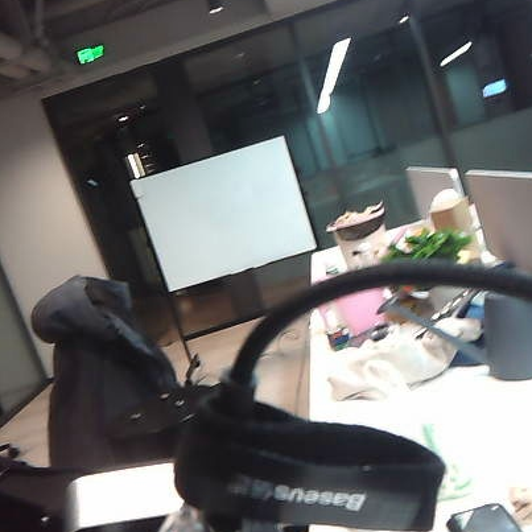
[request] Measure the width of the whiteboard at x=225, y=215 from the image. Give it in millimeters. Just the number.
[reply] 1188
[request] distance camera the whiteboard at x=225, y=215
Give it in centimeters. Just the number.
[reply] 454.3
